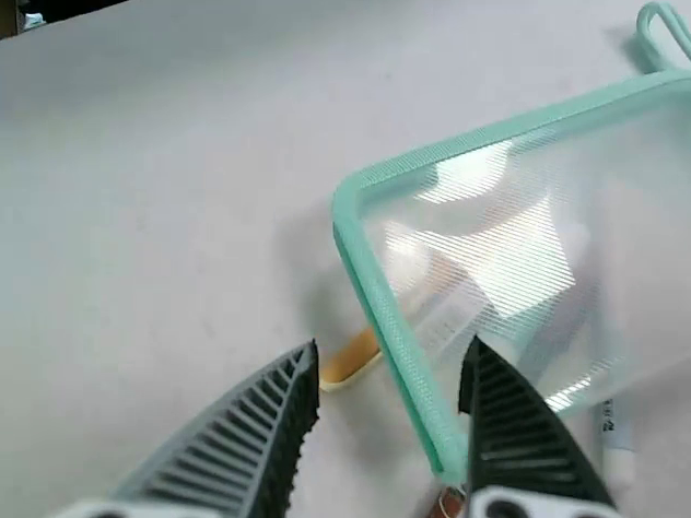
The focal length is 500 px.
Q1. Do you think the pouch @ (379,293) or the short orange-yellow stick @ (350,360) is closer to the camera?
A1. Looks like the pouch.

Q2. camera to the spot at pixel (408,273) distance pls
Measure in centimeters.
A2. 21.4 cm, roughly.

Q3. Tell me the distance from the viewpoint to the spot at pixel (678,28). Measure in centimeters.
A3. That's 24.4 cm.

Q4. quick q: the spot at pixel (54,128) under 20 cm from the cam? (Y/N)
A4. N

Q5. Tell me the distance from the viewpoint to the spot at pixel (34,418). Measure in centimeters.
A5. Roughly 21.0 cm from the viewpoint.

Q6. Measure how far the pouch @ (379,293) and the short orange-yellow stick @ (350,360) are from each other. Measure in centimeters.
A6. Approximately 4.8 cm.

